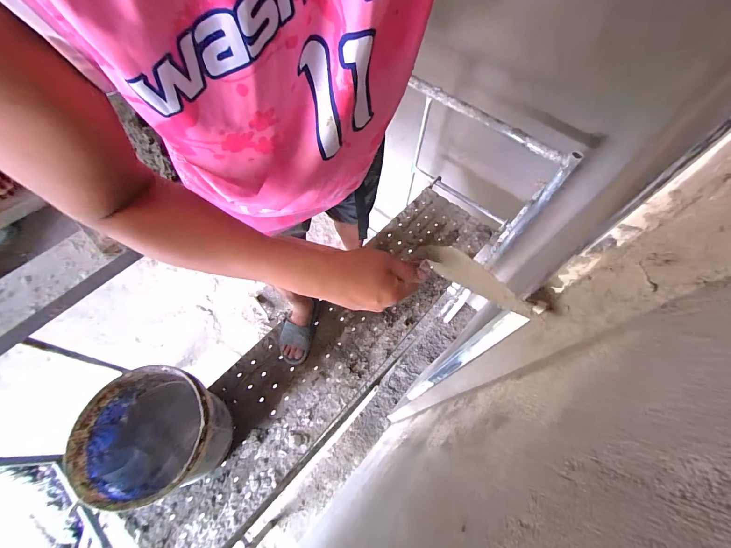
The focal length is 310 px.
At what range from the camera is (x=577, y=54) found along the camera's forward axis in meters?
1.033

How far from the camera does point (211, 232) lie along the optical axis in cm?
36.2

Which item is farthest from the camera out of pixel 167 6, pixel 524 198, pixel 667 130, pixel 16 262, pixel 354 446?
pixel 354 446

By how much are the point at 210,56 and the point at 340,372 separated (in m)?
1.046

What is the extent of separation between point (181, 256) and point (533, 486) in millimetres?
406

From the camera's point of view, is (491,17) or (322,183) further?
(491,17)

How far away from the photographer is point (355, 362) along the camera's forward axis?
1.140 metres

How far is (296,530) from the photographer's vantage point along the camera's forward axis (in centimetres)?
178.0

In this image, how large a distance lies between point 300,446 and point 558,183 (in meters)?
1.278

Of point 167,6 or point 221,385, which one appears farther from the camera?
point 221,385

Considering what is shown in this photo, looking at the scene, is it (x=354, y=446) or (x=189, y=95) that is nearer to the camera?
(x=189, y=95)

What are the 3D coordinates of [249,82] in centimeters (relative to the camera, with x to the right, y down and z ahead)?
(-8.3, -13.7, 22.5)

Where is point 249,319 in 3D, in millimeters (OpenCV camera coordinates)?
(-902, 357, 2444)

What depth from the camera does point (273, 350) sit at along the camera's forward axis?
1133mm

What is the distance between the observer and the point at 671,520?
6.20 inches

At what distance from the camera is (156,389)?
1.000 m

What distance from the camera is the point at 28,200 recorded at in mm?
1052

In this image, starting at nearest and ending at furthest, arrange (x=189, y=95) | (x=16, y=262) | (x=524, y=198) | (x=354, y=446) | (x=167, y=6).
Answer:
(x=167, y=6), (x=189, y=95), (x=16, y=262), (x=524, y=198), (x=354, y=446)

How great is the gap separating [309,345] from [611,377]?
3.160ft

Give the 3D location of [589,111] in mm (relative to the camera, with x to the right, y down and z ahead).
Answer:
(778, -563, 1094)

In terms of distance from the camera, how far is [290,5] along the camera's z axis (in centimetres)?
20.5

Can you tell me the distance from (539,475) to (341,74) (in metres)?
0.383

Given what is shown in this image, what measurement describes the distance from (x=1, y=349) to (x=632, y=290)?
1.190 metres
